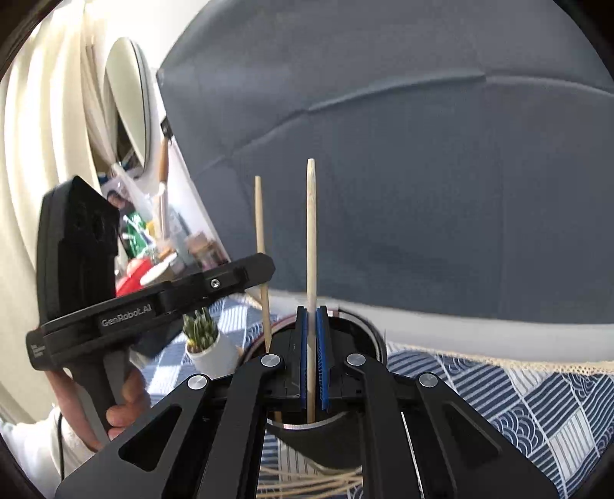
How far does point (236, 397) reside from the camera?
6.2 cm

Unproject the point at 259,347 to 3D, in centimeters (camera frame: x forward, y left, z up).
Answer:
(16.9, 3.5, -7.0)

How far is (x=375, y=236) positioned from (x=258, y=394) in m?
0.261

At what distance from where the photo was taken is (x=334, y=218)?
31.6cm

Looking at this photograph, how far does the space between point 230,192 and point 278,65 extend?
258mm

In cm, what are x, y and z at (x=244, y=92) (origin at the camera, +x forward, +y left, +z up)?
(27.5, 8.9, 23.5)

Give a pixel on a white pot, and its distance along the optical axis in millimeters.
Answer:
(207,345), 307 millimeters

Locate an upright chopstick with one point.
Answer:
[311,245]

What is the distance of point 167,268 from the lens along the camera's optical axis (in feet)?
1.703

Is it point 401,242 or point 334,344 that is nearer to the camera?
point 334,344

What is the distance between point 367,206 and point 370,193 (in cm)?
1.9

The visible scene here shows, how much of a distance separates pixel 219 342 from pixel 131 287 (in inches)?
15.33

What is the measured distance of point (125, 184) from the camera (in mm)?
851

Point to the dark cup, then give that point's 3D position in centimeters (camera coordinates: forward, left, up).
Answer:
[326,429], at (10.3, -1.1, -9.4)

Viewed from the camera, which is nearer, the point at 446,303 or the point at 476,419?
the point at 476,419

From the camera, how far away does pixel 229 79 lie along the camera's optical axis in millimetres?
273

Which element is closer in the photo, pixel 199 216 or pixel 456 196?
pixel 456 196

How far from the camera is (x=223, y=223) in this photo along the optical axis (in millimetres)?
502

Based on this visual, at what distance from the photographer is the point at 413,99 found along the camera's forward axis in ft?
0.568

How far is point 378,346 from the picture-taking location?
137mm
